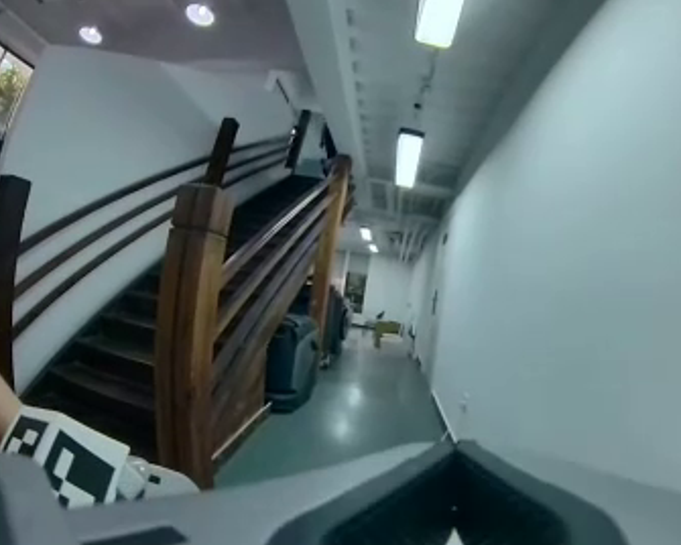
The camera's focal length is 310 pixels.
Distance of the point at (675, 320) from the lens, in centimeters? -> approximately 33.0 centimeters
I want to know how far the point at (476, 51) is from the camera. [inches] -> approximately 61.7 inches
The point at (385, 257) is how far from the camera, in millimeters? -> approximately 4707 millimeters
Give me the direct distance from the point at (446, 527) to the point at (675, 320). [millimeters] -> approximately 617 millimeters
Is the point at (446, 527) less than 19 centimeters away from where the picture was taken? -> yes
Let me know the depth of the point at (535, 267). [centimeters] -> approximately 102.6 centimeters
